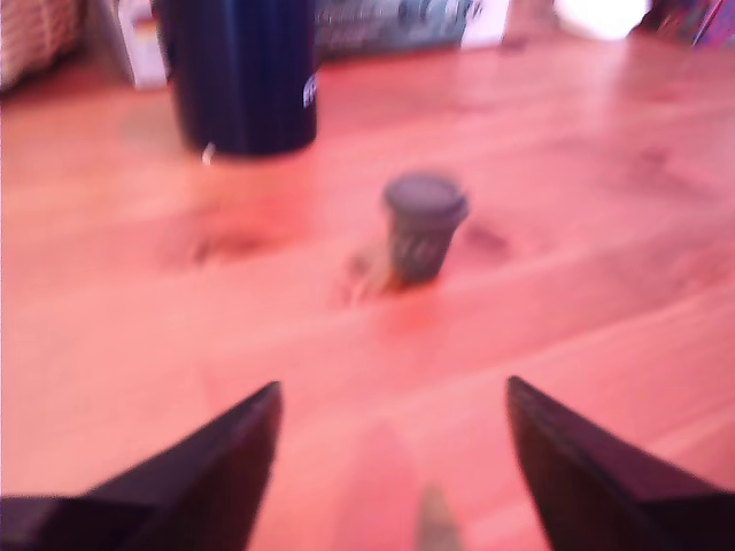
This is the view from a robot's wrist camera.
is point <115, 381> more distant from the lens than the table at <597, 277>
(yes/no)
No
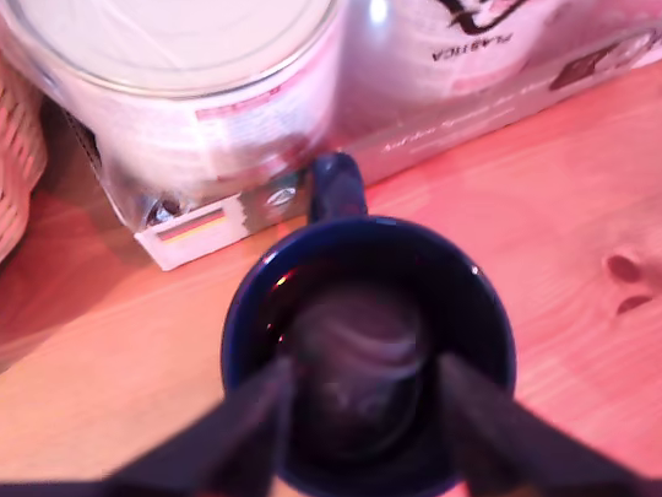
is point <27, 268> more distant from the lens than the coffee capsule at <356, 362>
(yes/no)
Yes
